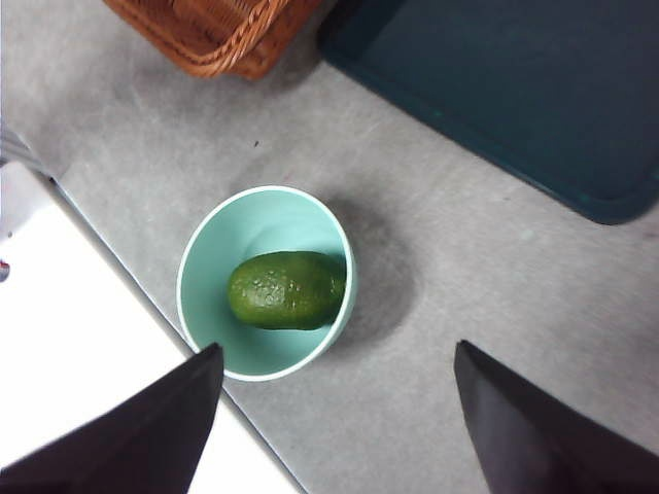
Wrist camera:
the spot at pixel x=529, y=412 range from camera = 0.084 metres
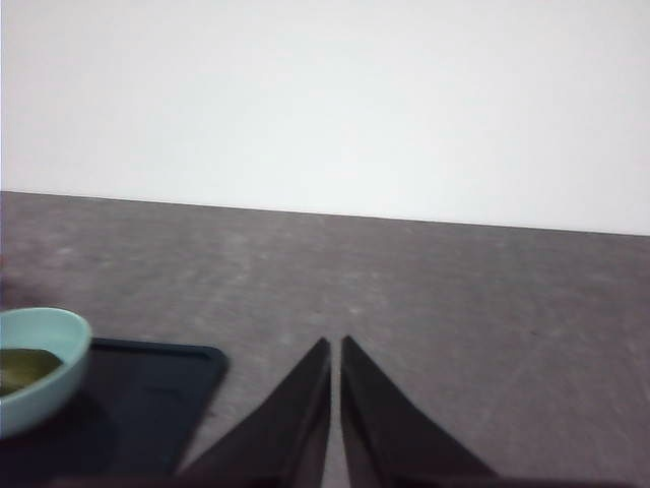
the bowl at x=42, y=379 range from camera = 0.333 metres
